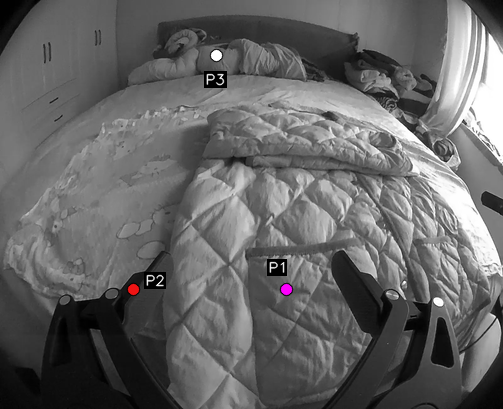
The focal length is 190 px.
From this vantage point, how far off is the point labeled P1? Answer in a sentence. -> Its depth is about 16.6cm.
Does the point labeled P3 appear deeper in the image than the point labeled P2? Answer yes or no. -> yes
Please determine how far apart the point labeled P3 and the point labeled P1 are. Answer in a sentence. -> They're about 146.9cm apart.
